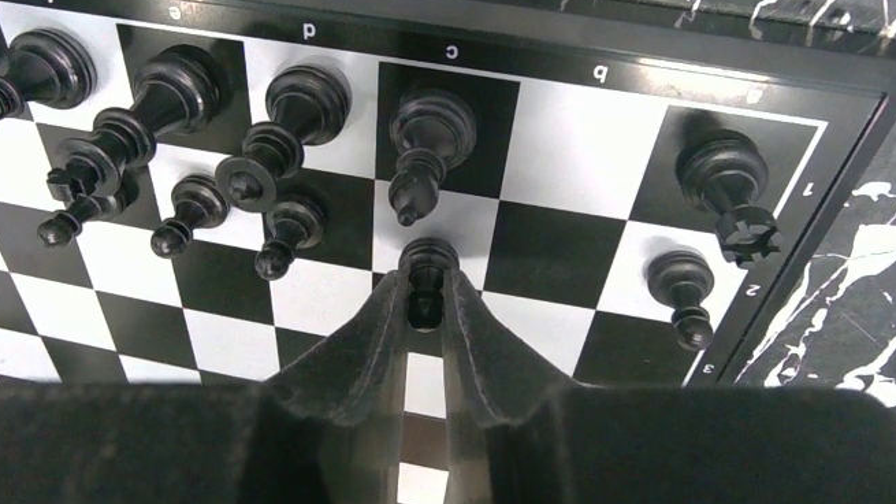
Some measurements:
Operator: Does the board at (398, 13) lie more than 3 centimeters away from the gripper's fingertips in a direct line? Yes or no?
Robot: Yes
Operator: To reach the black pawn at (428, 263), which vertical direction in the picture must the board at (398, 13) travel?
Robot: down
